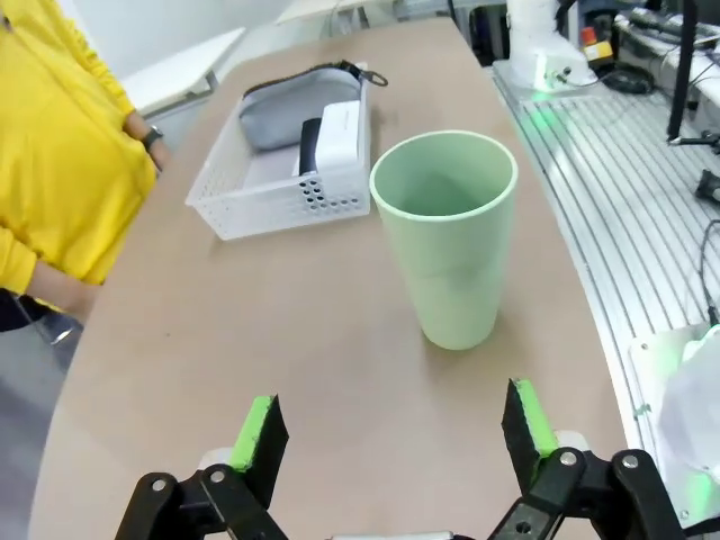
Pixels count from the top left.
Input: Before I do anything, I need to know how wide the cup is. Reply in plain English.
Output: Side to side, the width of the cup is about 0.077m.
